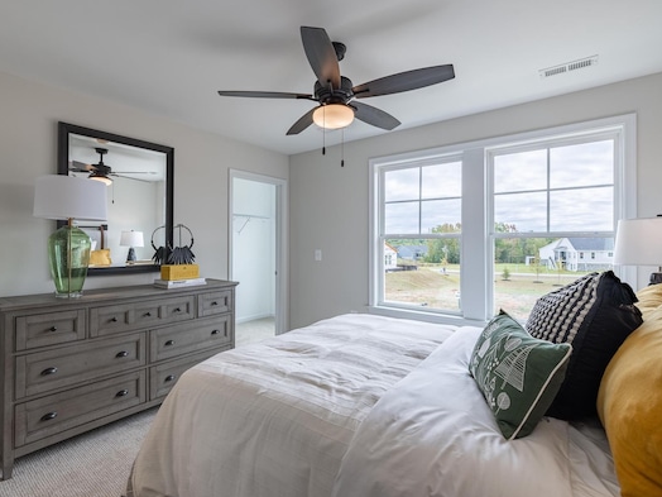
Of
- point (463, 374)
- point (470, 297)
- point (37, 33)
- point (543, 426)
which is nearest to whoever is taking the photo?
point (543, 426)

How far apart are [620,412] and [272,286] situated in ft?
19.2

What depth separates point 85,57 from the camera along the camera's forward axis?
2061 millimetres

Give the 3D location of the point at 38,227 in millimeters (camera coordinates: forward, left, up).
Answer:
(2379, 2149, 158)

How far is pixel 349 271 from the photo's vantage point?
397cm

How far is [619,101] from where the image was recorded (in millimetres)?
2634

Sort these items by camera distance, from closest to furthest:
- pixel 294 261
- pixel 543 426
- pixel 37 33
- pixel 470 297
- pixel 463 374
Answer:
1. pixel 543 426
2. pixel 463 374
3. pixel 37 33
4. pixel 470 297
5. pixel 294 261

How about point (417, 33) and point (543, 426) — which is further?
point (417, 33)

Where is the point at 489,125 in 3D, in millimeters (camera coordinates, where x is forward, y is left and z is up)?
(3160, -1413, 1105)

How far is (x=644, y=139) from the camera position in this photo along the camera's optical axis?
2568 millimetres

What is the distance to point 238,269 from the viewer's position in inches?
228

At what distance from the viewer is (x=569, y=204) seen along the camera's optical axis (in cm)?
294

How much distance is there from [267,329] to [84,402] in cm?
335

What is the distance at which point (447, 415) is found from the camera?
3.50ft

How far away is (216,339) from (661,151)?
3.68 meters

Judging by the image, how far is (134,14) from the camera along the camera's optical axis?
5.55 feet

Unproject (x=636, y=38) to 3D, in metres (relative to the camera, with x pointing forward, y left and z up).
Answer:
(2.07, -1.75, 1.21)

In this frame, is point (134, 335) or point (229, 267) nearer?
point (134, 335)

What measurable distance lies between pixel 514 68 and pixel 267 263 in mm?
4904

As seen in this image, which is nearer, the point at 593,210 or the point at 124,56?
the point at 124,56

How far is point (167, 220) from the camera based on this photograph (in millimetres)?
3135

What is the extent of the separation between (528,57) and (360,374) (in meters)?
2.23

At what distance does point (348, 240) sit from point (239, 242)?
257 centimetres
